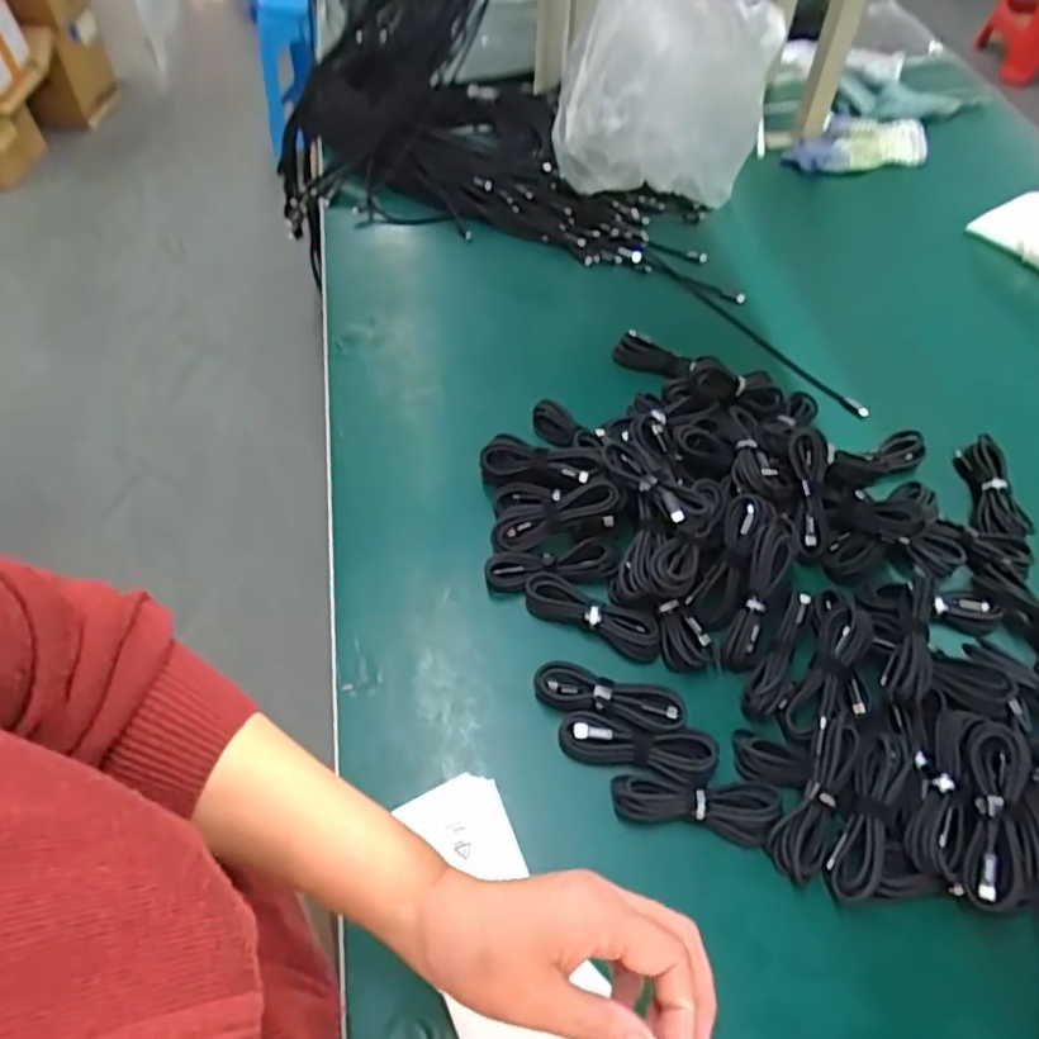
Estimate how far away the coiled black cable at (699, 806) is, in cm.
51.9
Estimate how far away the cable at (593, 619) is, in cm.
60.1
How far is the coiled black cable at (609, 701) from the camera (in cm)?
56.0
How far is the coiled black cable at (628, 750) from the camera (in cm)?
54.3
